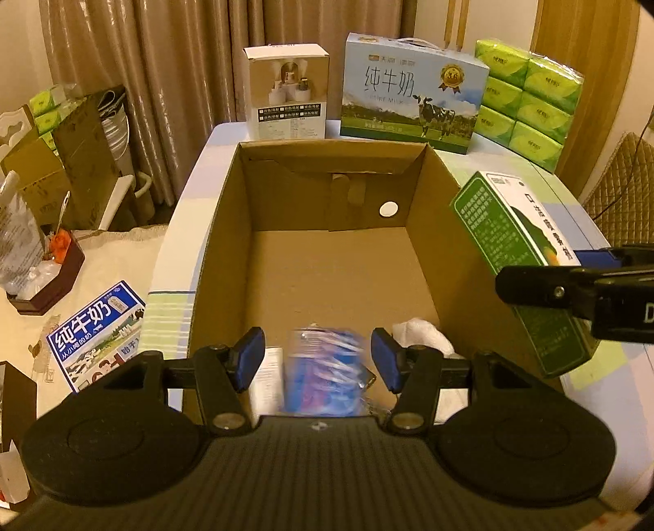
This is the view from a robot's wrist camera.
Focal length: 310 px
(1) How far is the surface at [251, 269] from where the picture was taken? Say it as you would aloud.
Solution: fourteen inches
(2) How far away does the surface at [209, 240] sit from the point where this was shot? Say it as you would aloud.
Solution: eight inches
(3) What is the Euclidean distance between the surface at [92, 331] and the surface at [209, 240]? Say it as you would aloud.
Solution: eighteen inches
(4) the depth at the surface at [341, 264]? Say it as you would aloud.
Solution: fourteen inches
(5) In this picture, how far from the camera is the surface at [411, 224]? Say it as you would aloud.
Solution: fifteen inches
(6) Is the surface at [92, 331] further away from the camera than the surface at [139, 143]? True or false?
Solution: false
